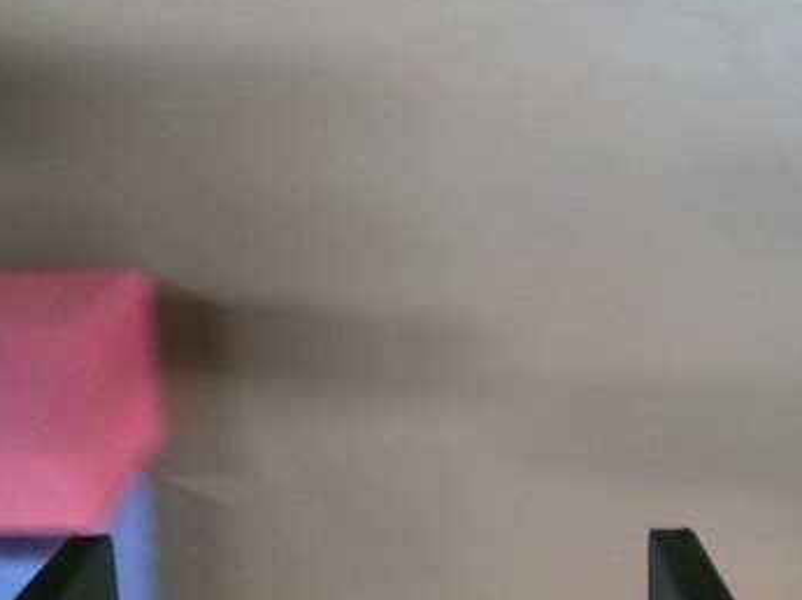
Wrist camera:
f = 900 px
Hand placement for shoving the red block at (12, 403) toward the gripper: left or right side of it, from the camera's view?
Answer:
left
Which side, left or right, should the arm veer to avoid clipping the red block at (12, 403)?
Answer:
right
